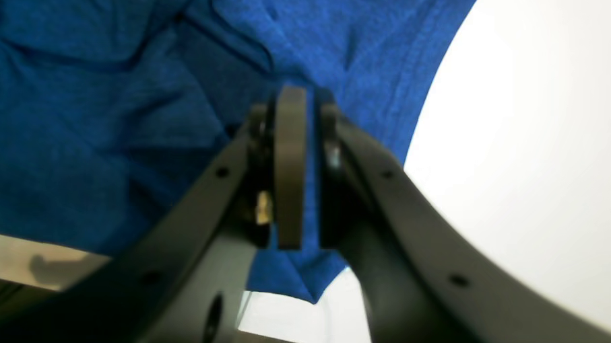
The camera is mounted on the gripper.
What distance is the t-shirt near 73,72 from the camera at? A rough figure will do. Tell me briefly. Around 17 centimetres.
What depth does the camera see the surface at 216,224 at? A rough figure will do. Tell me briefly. I'd estimate 7 centimetres.
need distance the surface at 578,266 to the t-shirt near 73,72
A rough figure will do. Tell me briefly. I'd say 35 centimetres.
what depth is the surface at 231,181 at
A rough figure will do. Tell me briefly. Roughly 8 centimetres from the viewpoint.
